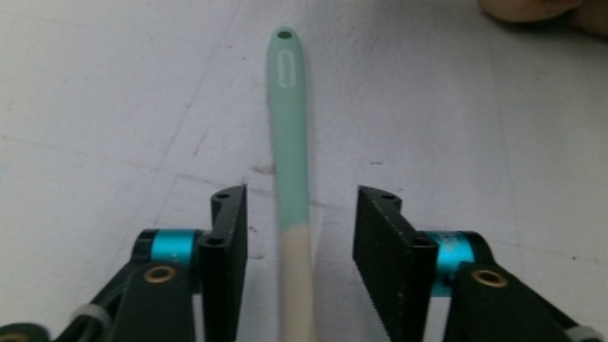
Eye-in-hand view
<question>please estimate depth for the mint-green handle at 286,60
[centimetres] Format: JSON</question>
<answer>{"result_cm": 15.6}</answer>
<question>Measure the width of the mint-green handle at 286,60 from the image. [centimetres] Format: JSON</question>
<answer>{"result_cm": 1.3}</answer>
